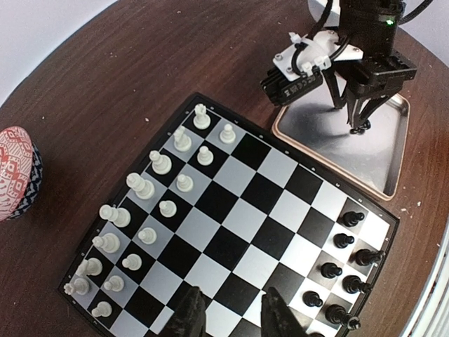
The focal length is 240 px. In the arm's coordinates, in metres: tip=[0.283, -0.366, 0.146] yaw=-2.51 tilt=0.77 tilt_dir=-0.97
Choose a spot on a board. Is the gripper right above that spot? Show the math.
Board: at (257, 221)
Going straight down, the gripper lands at: (229, 277)
Offset right in the image ≈ 0.026 m
Offset up in the image ≈ 0.051 m
Image right, in the arm's axes = (cos(yaw), sin(yaw)) = (cos(-2.51), sin(-2.51)) = (-0.807, -0.590)
Image up, in the arm's axes = (-sin(yaw), cos(yaw)) = (0.590, -0.807)
Move = offset right × image right + offset up × image up = 0.026 × (-0.807, -0.590) + 0.051 × (0.590, -0.807) = (0.009, -0.056) m
Goal = tip + move = (0.283, -0.366) + (0.009, -0.056) = (0.292, -0.422) m
Length of the move = √(0.009² + (-0.056)²) = 0.057 m
Lined up (within 0.02 m)? 0.057 ≥ 0.02, so no
